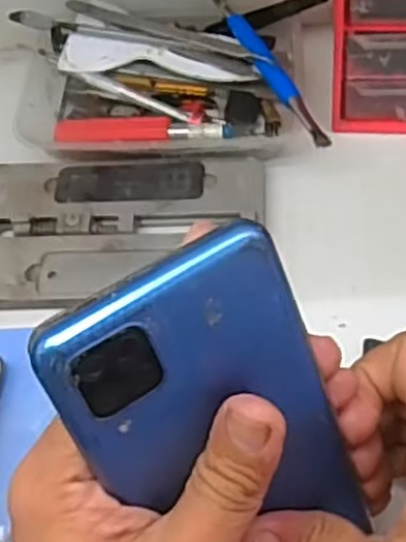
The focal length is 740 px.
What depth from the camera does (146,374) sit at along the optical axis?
0.715 feet

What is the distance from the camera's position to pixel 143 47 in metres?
0.447

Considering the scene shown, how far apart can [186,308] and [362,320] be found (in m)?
0.192

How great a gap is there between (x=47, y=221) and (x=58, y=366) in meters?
0.224

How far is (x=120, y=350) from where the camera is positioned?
0.210 m

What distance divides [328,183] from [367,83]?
0.205 feet

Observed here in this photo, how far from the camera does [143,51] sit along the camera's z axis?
0.447 m

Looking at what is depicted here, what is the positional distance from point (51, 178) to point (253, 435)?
0.848 ft

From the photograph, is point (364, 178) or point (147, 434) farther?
point (364, 178)

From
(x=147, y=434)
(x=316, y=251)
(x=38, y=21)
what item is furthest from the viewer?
(x=38, y=21)

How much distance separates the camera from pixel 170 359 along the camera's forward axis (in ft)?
0.722

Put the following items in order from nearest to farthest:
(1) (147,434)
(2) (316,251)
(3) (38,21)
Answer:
(1) (147,434)
(2) (316,251)
(3) (38,21)

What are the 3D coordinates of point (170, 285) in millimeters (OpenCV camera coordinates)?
(-9, 4, 209)

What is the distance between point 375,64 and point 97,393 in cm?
27.7

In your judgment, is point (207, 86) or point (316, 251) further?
point (207, 86)

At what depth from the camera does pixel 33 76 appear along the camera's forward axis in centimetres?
45.0

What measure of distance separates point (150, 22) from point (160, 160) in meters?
0.095

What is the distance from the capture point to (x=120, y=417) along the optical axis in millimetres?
221

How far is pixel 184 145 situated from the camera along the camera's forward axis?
419mm

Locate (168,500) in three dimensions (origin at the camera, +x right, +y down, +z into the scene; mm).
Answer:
(-10, 69, 240)

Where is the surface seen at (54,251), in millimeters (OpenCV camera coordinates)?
(-81, -11, 414)

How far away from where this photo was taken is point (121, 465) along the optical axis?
22.9 centimetres

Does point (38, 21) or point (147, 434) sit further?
point (38, 21)
